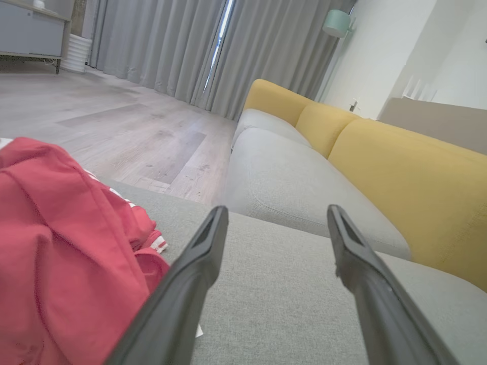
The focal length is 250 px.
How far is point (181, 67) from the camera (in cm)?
320.3
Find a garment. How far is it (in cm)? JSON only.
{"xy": [49, 233], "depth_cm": 13.1}
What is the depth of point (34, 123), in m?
1.213
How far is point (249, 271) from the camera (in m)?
0.306
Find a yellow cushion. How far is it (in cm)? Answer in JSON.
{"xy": [466, 206], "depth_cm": 70.7}
